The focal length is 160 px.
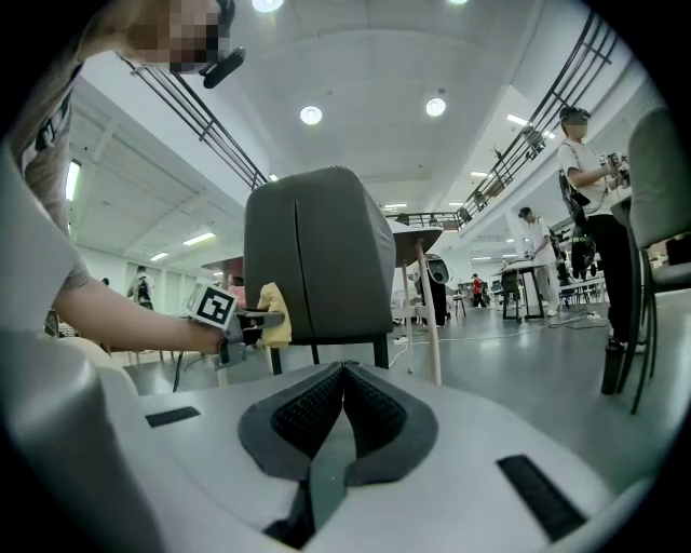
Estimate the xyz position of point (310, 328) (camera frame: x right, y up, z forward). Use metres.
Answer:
(-0.084, -0.118, 0.375)

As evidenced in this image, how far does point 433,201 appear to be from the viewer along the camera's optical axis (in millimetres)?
7377

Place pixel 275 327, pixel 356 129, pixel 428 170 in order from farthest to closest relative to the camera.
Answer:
pixel 428 170 → pixel 356 129 → pixel 275 327

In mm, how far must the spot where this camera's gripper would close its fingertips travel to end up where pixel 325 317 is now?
265

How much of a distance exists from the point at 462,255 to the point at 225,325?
8.445 meters

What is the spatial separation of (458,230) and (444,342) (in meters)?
6.253

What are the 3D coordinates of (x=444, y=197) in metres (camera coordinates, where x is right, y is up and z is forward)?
(4.606, 3.846, 6.476)

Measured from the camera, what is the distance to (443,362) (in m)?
1.086

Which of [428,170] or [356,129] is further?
[428,170]

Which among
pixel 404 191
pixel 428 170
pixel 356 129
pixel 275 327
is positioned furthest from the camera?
pixel 404 191

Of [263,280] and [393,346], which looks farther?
[393,346]

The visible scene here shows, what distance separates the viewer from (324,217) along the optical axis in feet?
1.172

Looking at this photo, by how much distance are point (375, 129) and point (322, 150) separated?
210.1 centimetres

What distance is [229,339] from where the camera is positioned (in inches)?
10.32

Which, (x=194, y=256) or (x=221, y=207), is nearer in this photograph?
(x=221, y=207)

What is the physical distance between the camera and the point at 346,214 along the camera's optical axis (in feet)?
1.157

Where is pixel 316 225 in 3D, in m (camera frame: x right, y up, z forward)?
(-0.066, 0.124, 0.359)

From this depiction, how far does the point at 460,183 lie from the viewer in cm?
603.6

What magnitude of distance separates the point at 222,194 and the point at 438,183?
8.057 meters

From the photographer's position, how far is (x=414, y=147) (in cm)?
497.6

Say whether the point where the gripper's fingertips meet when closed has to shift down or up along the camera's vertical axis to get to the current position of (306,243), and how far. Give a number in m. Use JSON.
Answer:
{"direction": "up", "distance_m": 0.135}

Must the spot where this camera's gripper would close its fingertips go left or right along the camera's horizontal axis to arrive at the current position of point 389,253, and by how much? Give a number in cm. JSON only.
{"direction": "right", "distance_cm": 11.4}

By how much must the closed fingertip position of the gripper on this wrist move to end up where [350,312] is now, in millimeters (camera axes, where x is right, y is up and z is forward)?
(18, -22, 253)

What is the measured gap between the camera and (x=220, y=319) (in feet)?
0.805

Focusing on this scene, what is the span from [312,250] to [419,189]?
933.4 centimetres

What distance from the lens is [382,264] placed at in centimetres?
35.8

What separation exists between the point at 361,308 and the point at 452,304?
3.954 metres
